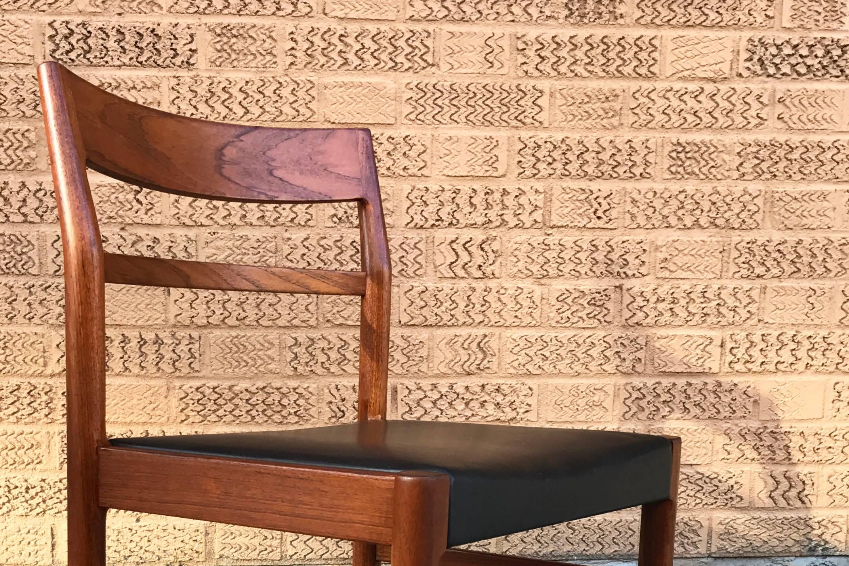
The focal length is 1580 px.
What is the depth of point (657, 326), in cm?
225.0
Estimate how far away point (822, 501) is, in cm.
231.1
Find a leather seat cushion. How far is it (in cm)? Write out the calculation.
Position in the image: (474, 466)
Edges: (115, 442), (666, 483)
Size in the image = sqrt((666 - 115)^2 + (483 - 442)^2) = 553 px
True size: about 54.6 cm
Depth = focal length * true size / size in the image = 1580 * 54.6 / 553 = 156.0 cm
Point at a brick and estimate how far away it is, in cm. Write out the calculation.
Position in the image: (122, 42)
Edges: (46, 39), (196, 46)
Size in the image = sqrt((196 - 46)^2 + (46 - 39)^2) = 150 px
True size: about 20.4 cm
Depth = focal length * true size / size in the image = 1580 * 20.4 / 150 = 214.9 cm
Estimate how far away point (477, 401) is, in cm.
225.3
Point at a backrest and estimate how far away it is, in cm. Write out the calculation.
Position in the image: (201, 175)
Edges: (58, 191), (388, 258)
Size in the image = sqrt((388 - 58)^2 + (258 - 191)^2) = 337 px
True size: about 37.1 cm
Depth = focal length * true size / size in the image = 1580 * 37.1 / 337 = 173.9 cm
